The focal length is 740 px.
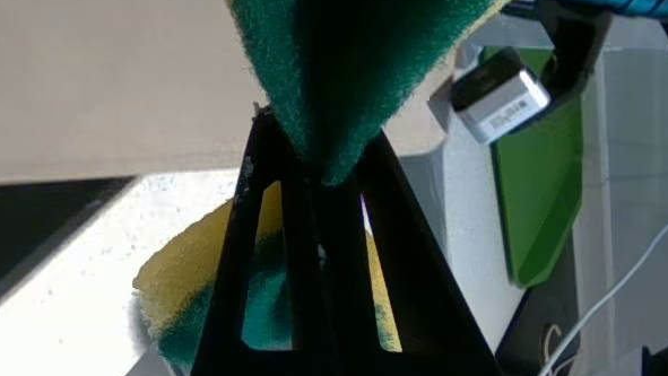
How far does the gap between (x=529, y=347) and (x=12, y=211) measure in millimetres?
819

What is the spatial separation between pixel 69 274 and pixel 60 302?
1.5 cm

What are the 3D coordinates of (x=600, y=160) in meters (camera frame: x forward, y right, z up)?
(1.124, 0.385, 0.042)

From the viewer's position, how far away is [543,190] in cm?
100.1

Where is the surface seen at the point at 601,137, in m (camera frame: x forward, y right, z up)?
(1.103, 0.380, 0.075)

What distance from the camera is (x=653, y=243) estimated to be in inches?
45.58

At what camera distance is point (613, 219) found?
3.840 ft

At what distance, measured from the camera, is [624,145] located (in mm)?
1092

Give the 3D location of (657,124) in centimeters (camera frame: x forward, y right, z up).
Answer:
(105.3, 43.6, 8.8)

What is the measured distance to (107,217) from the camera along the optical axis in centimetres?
40.0

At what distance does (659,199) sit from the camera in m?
1.113

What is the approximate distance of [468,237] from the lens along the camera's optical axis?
32.44 inches

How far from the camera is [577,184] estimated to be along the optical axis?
1.123 metres

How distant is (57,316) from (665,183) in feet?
3.096

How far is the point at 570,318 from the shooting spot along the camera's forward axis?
1.193 m
